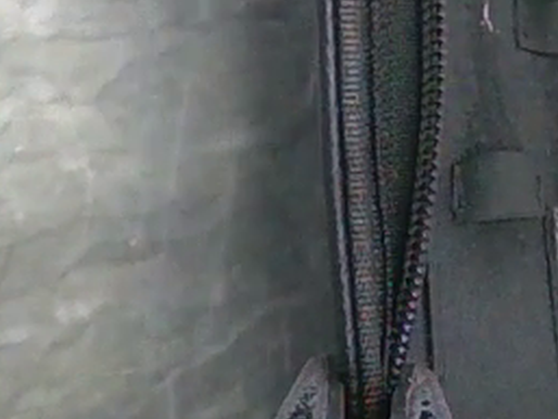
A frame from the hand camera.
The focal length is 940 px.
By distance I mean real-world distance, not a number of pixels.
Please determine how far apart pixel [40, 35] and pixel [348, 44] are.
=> around 8.4 cm
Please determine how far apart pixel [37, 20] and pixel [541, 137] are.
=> around 13.8 cm
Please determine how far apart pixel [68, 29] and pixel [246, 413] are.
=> around 9.4 cm
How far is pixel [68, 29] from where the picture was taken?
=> around 21.1 cm
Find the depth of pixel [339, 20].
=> around 15.1 cm
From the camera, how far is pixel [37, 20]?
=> around 20.7 cm
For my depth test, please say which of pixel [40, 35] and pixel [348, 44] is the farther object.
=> pixel [40, 35]
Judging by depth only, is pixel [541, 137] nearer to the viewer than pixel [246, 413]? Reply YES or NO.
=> NO
